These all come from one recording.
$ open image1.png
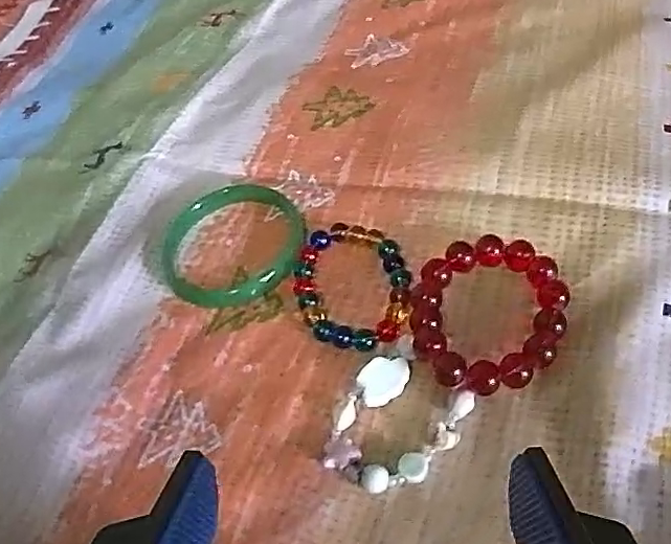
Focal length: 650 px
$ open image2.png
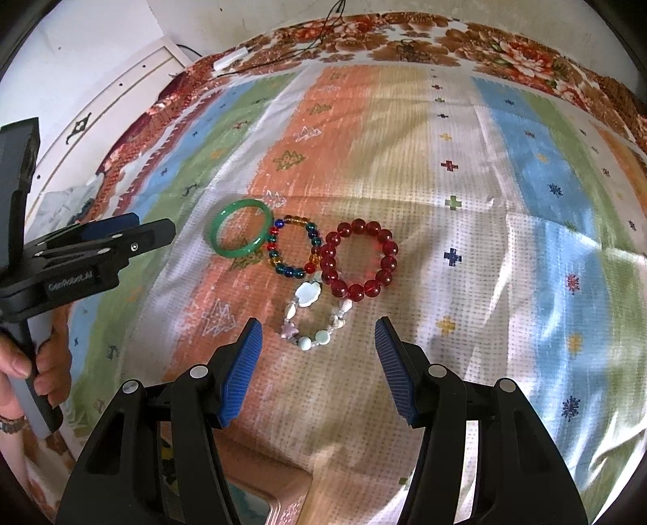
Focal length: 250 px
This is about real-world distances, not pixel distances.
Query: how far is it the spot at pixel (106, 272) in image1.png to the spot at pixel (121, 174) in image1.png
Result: My estimate is 7.8 cm.
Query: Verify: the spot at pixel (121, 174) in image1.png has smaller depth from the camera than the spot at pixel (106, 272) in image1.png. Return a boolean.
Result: false
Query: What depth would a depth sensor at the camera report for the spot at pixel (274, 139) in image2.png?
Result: The camera is 32.6 cm from the spot at pixel (274, 139) in image2.png.
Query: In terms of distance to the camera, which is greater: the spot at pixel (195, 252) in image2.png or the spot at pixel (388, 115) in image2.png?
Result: The spot at pixel (388, 115) in image2.png is more distant.
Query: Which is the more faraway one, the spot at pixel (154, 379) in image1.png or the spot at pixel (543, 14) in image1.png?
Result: The spot at pixel (543, 14) in image1.png, it's more distant.
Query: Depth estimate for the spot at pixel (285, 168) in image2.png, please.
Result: Maybe 28.6 cm.
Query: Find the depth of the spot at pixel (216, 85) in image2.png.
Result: Close to 56.8 cm.
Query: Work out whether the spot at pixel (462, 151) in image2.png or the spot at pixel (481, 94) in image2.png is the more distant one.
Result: I'd go with the spot at pixel (481, 94) in image2.png.
